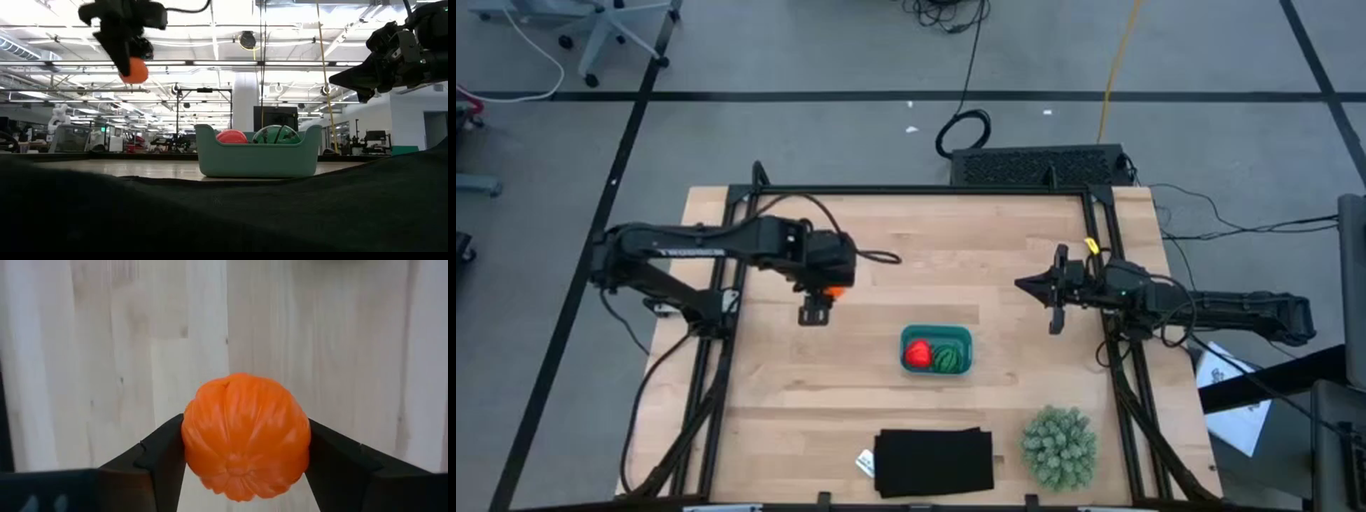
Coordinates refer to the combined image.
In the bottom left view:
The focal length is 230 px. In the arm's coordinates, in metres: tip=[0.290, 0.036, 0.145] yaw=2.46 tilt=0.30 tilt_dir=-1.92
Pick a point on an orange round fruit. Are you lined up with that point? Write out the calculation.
Orange round fruit: at (244, 437)
Going straight down, the gripper lands at: (246, 427)
Error right in the image ≈ 0.000 m
Error up in the image ≈ 0.005 m (measured in the arm's xy plane; from this camera angle, the point appears below the landing spot)
Image right, in the arm's axes = (cos(yaw), sin(yaw)) = (cos(2.46), sin(2.46)) = (-0.777, 0.630)
Image up, in the arm's axes = (-sin(yaw), cos(yaw)) = (-0.630, -0.777)
Move = error right × image right + error up × image up = 0.000 × (-0.777, 0.630) + 0.005 × (-0.630, -0.777) = (-0.003, -0.004) m
Target = tip + move = (0.290, 0.036) + (-0.003, -0.004) = (0.287, 0.032) m
Distance to move = √((-0.003)² + (-0.004)²) = 0.005 m
Lined up (within 0.02 m)? 0.005 < 0.02, so yes
